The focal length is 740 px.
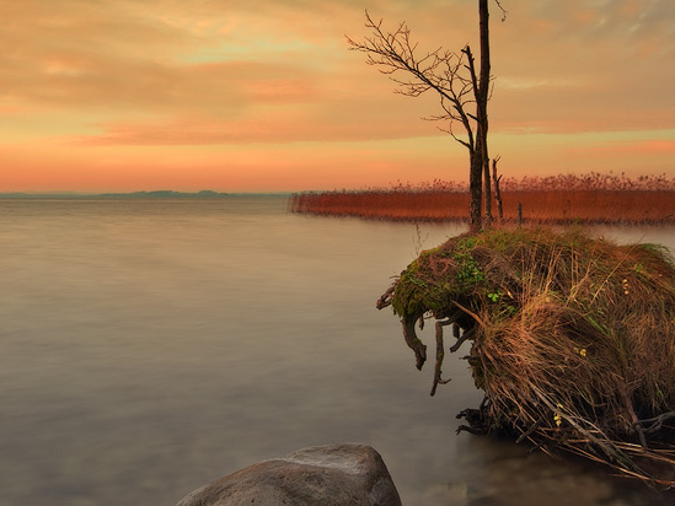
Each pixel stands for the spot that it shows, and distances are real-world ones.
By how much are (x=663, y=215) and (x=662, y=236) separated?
4819 millimetres

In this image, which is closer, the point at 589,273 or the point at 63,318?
the point at 589,273

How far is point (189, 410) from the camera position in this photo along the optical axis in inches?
294

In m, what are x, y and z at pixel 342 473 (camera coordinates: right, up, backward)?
(0.03, -1.33, -4.71)

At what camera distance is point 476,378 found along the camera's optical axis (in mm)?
6085

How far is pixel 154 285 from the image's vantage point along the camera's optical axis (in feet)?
54.1

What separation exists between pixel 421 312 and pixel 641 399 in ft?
6.05

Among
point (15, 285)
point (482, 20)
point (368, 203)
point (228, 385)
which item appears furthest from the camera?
point (368, 203)

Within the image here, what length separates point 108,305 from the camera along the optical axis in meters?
13.7

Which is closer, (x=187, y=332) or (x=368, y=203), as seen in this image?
(x=187, y=332)

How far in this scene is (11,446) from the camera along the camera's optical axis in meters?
6.47

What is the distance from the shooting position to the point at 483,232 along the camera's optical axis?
718 cm

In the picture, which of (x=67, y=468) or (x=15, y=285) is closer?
(x=67, y=468)

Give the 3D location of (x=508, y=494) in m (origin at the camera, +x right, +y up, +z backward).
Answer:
(1.15, -1.60, -5.20)

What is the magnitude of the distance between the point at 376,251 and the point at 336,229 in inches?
435

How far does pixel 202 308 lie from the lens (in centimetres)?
1335

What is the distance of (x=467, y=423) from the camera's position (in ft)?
22.0

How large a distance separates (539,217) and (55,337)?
19.3 meters

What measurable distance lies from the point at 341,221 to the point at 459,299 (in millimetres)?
36579

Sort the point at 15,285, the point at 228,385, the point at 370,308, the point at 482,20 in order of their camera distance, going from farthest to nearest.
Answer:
the point at 15,285 > the point at 370,308 > the point at 482,20 > the point at 228,385

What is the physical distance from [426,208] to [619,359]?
2974cm

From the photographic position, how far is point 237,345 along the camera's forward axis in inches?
408

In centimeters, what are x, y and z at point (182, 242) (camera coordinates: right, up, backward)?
(-627, 52, -3010)
